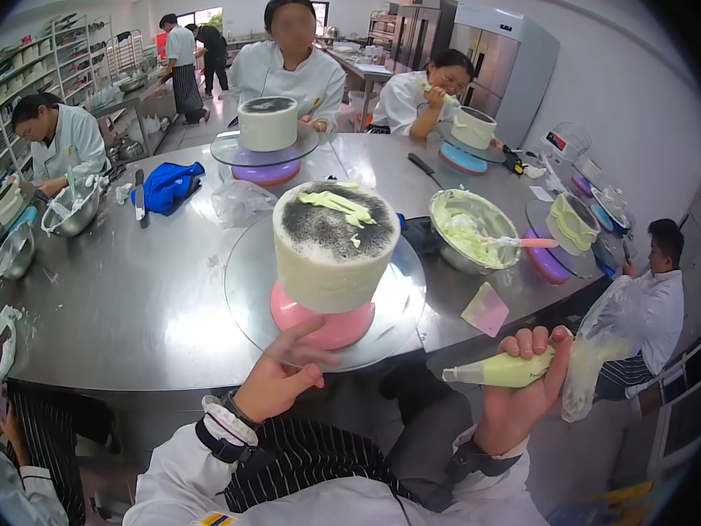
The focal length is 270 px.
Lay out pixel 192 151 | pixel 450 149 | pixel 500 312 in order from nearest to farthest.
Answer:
pixel 500 312, pixel 192 151, pixel 450 149

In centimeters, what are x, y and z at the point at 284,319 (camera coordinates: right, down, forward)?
(-10.4, 9.1, 41.3)

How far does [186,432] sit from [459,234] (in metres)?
0.629

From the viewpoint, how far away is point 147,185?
0.563m

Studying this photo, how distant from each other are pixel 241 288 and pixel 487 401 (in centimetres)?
42.9

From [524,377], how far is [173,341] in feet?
1.668

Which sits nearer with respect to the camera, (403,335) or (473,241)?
(403,335)

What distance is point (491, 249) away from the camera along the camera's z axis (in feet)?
1.953

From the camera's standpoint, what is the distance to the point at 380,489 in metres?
0.303

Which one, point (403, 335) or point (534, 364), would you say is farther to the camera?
point (403, 335)

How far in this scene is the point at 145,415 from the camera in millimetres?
733

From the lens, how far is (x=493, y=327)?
486 millimetres

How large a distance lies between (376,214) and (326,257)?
92 millimetres

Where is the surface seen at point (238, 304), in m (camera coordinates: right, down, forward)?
(-0.196, 0.074, 0.440)

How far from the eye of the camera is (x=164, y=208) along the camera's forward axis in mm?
539

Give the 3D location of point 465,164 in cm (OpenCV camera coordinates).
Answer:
(44.4, -37.6, 91.5)

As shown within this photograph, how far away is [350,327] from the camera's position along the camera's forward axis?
1.370 ft

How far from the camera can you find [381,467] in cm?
47.0

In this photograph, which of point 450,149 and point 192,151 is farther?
point 450,149

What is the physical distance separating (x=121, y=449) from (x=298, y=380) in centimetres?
135.9

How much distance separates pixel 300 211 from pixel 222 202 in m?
0.315

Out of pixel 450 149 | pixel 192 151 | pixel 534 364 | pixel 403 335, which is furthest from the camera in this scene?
pixel 450 149

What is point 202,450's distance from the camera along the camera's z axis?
0.791ft
